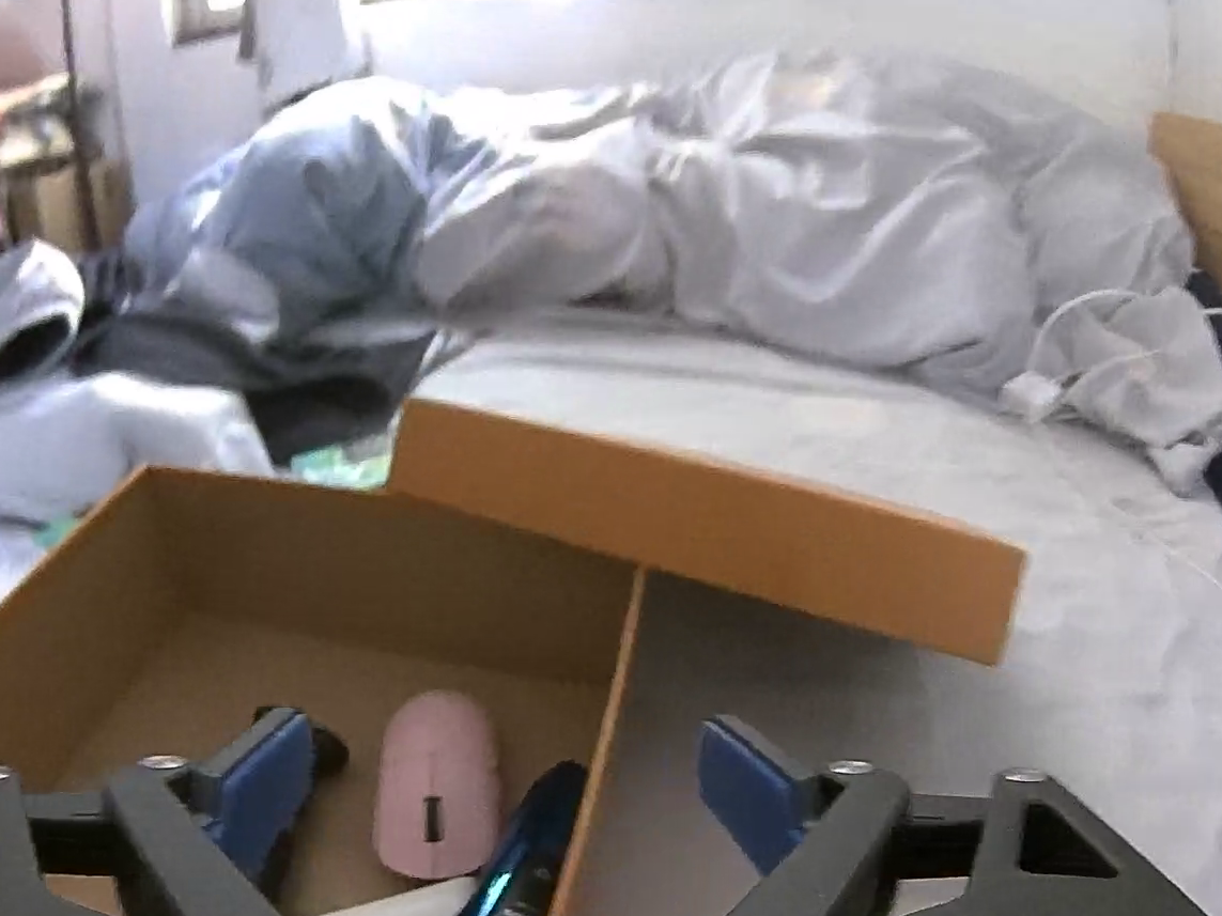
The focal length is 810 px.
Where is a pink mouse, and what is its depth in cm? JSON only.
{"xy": [438, 789], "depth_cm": 34.9}
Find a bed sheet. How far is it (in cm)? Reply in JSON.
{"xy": [1133, 683], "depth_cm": 39.0}
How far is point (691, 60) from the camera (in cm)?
119.5
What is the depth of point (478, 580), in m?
0.404
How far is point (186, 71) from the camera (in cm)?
139.1
